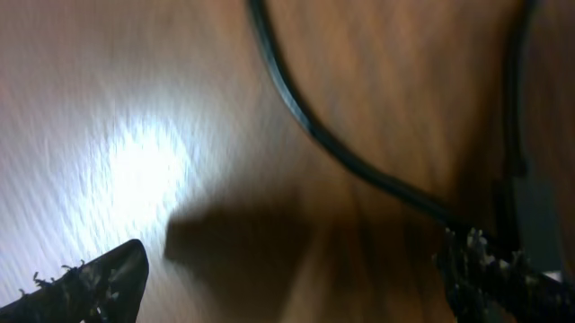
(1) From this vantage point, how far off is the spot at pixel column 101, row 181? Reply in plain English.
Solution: Looks like 11 centimetres.
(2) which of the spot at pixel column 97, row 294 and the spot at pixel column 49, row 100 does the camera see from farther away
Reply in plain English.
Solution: The spot at pixel column 49, row 100 is farther.
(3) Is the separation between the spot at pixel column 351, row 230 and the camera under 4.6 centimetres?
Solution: No
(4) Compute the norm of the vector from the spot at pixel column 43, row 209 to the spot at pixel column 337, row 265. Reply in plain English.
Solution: approx 11 centimetres
